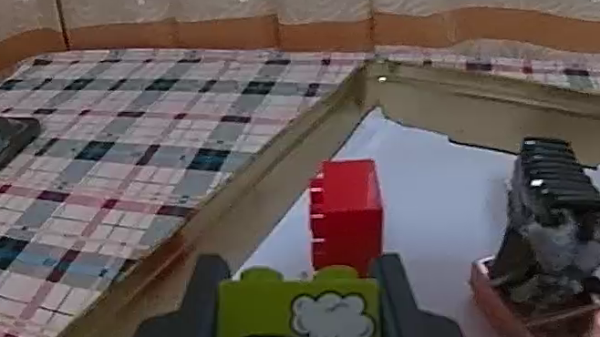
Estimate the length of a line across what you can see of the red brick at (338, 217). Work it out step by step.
Real size ≈ 2.4 cm
Opposite edges: (308, 217), (384, 217)
Size in the image = 384 − 308 = 76 px
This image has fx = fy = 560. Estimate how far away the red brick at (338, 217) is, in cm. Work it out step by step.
Depth = focal length × real size / size in the image = 560 × 2.4 / 76 = 17.7 cm
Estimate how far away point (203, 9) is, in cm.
50.0
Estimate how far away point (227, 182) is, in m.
0.22
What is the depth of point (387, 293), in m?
0.10
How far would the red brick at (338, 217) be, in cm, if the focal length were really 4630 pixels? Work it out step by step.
Depth = focal length × real size / size in the image = 4630 × 2.4 / 76 = 146.2 cm
